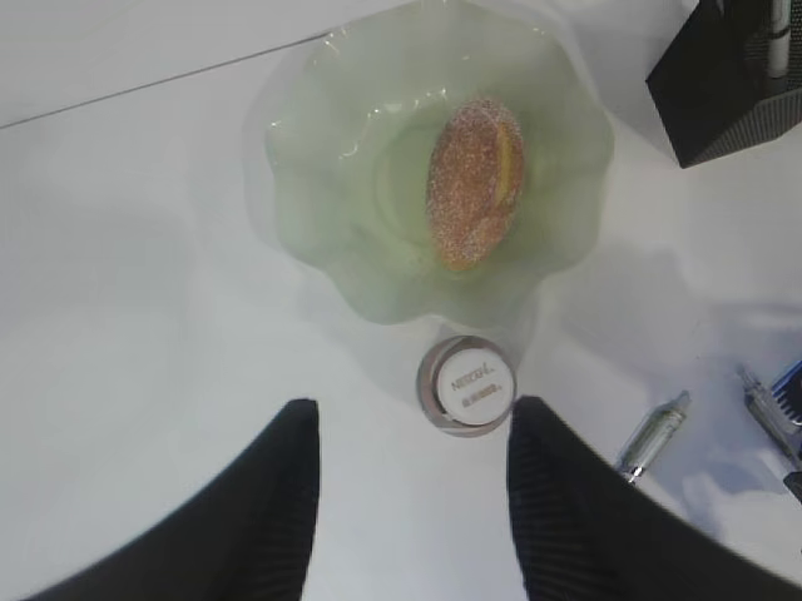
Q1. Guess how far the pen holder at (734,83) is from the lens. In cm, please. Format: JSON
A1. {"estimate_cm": 34.4}

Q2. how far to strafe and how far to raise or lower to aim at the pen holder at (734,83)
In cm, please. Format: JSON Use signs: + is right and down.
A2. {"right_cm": 18.0, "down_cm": -5.1}

